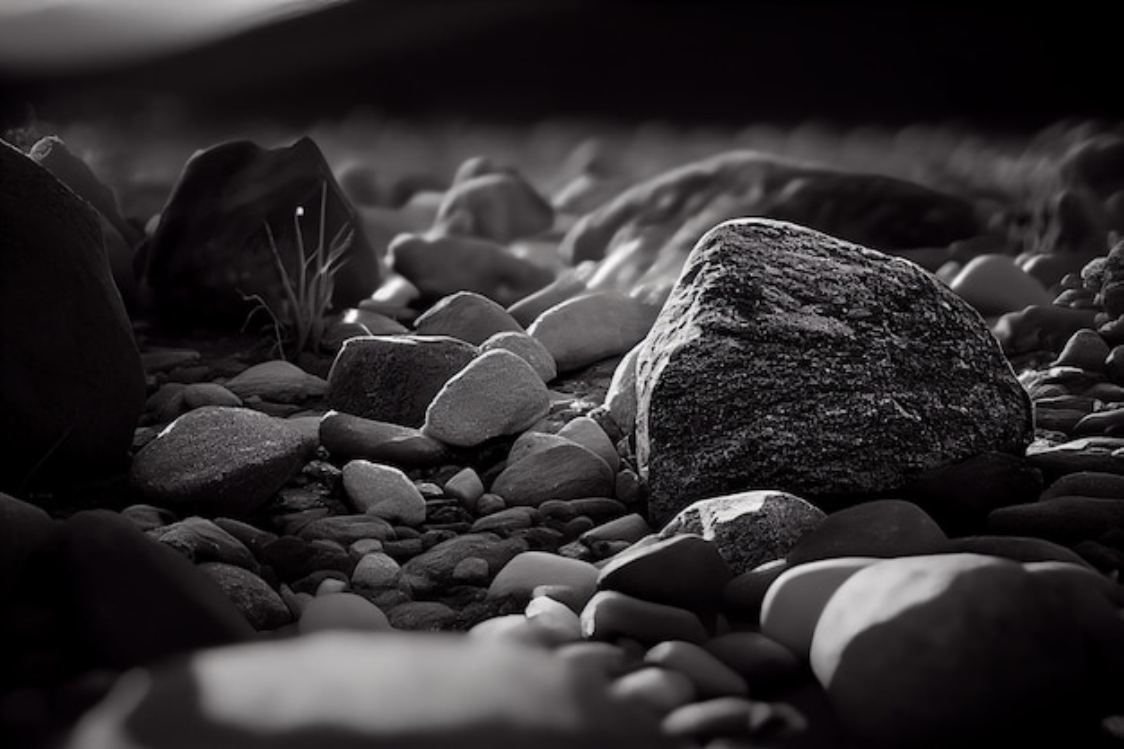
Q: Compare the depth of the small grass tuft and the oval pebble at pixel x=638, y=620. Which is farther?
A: the small grass tuft
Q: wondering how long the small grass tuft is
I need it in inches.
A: 5.4 in
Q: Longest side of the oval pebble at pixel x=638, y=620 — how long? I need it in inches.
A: 2.4 in
